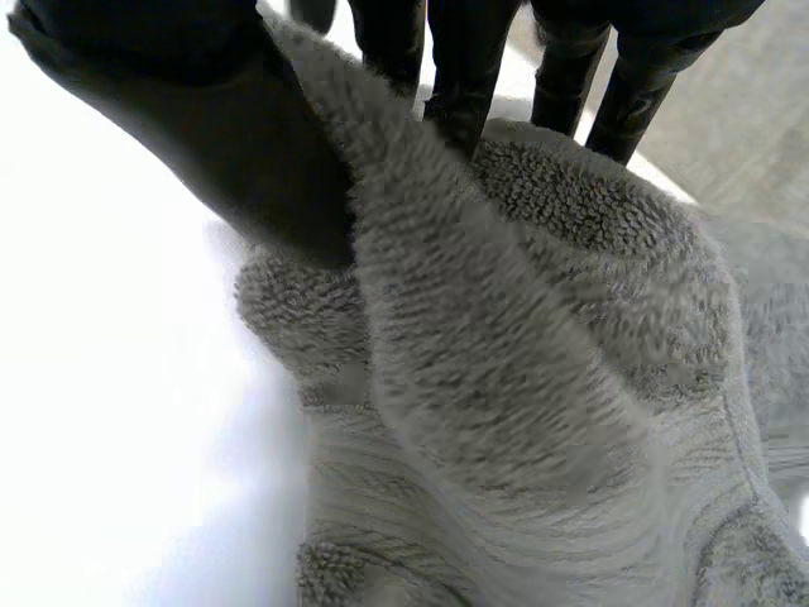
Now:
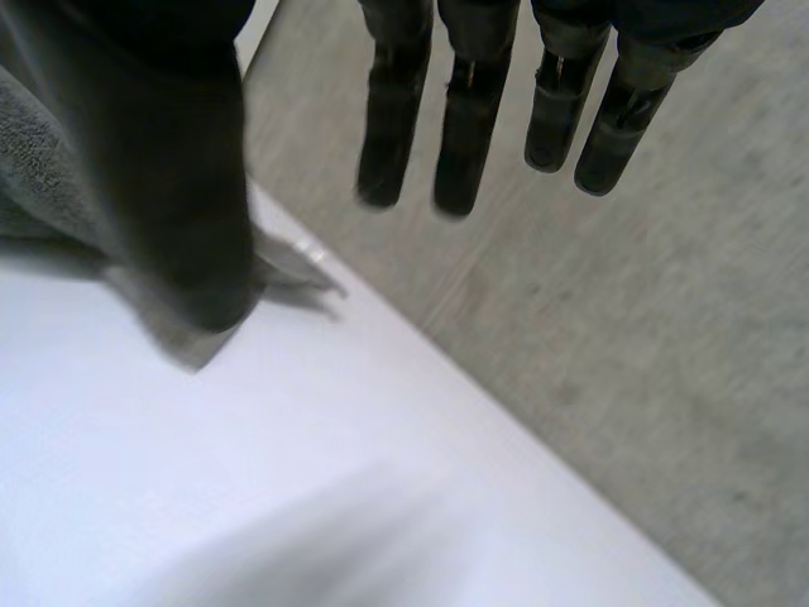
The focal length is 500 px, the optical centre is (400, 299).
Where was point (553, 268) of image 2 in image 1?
out of view
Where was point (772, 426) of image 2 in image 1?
out of view
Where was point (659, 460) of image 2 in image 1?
out of view
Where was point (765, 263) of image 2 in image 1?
out of view
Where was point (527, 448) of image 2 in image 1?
out of view
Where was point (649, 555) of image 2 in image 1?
out of view
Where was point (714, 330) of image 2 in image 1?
out of view
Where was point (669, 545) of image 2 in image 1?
out of view
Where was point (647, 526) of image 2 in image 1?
out of view
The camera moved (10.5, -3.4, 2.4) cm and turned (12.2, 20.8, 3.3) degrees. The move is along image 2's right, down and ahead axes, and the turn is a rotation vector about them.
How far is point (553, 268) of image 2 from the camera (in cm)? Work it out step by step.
Match in image 1: out of view, so can't triangulate
Estimated depth ≈ 63.6 cm
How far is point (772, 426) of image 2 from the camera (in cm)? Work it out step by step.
Match in image 1: out of view, so can't triangulate
Estimated depth ≈ 51.5 cm
